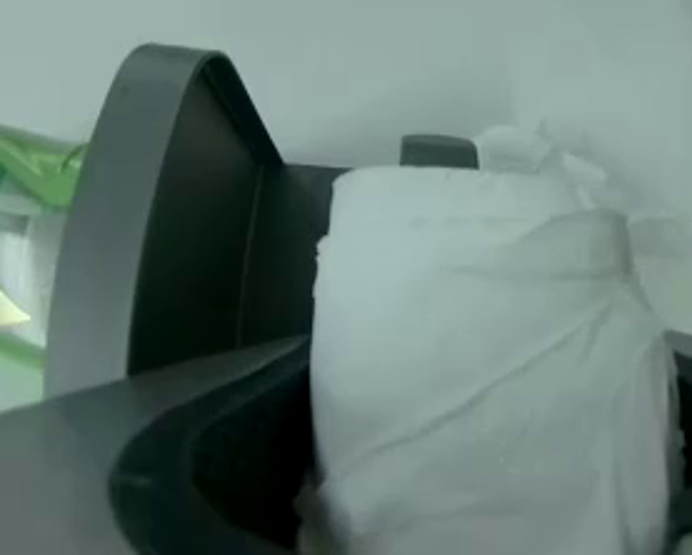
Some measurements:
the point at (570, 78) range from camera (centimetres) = 16
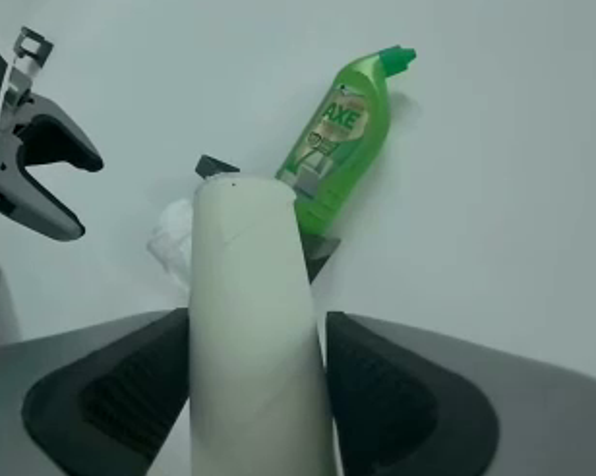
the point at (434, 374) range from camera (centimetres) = 6
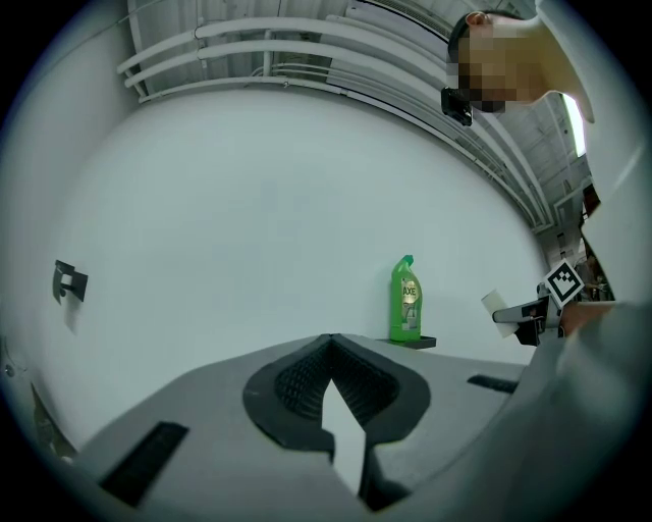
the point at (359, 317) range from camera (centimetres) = 37
